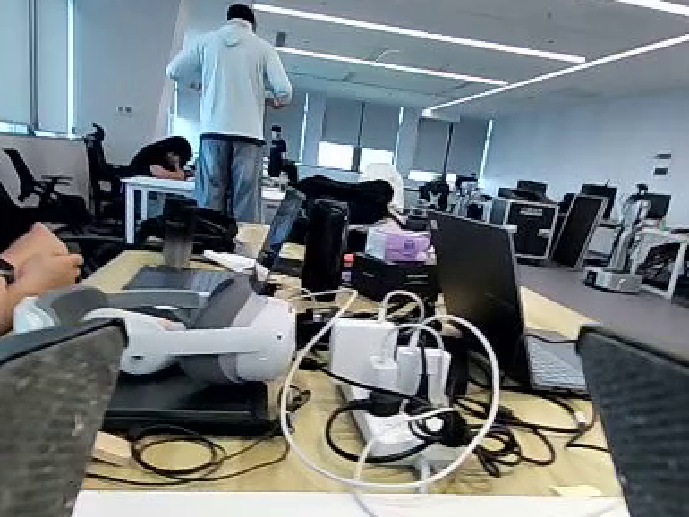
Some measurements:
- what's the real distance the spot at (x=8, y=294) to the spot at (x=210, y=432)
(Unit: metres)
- Best guess: 0.432 m.
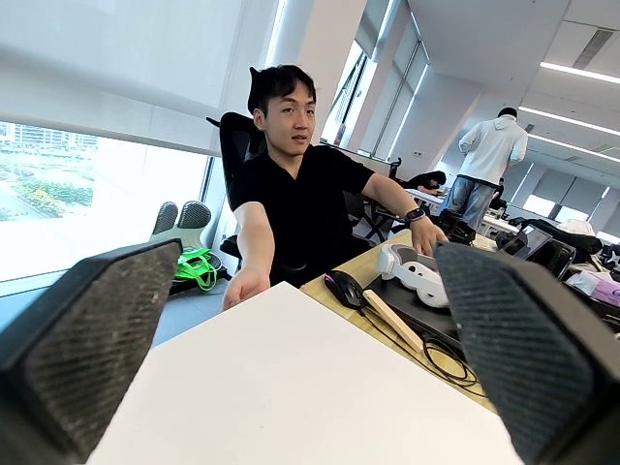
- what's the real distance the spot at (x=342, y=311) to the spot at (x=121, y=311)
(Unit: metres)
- Best guess: 0.504 m.
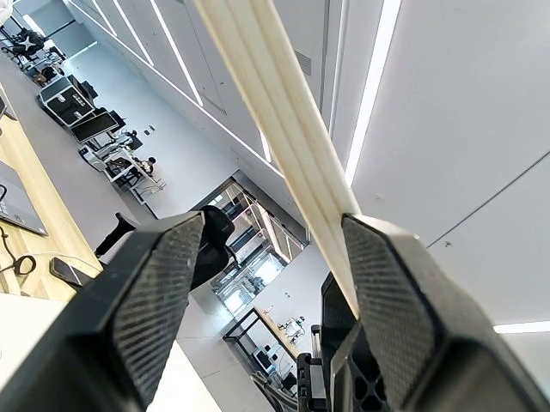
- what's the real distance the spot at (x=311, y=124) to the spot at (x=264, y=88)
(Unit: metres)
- Best guess: 0.023 m.
